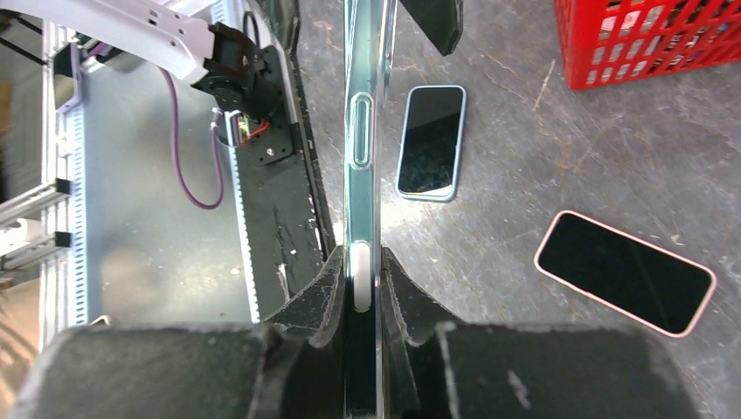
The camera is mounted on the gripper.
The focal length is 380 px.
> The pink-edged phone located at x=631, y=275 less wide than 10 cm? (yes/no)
Yes.
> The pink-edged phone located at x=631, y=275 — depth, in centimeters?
I'd estimate 38.1 cm.
